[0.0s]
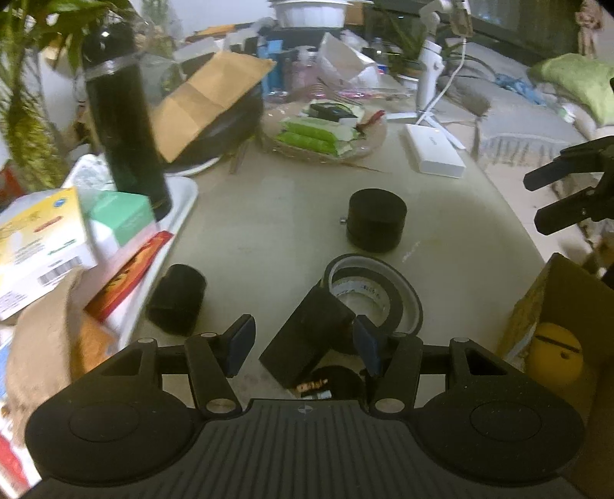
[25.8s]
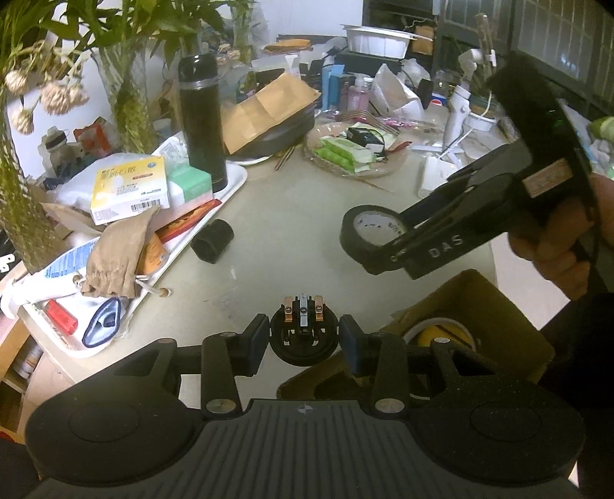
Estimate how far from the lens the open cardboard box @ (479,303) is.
0.26m
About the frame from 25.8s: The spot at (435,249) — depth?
0.16m
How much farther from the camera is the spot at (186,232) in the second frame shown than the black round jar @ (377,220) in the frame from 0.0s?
0.15m
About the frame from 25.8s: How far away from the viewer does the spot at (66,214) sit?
0.29m
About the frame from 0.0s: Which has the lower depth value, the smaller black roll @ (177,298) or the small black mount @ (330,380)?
The small black mount
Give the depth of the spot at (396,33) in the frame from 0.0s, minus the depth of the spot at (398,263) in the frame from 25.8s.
1.06m
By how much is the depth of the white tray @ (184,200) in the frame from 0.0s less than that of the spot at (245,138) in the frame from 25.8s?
0.15m
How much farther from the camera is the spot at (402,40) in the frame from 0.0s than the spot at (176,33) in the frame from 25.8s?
0.89m
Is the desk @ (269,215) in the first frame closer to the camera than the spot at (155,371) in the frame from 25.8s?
Nope
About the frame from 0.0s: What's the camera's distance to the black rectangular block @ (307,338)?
0.18m
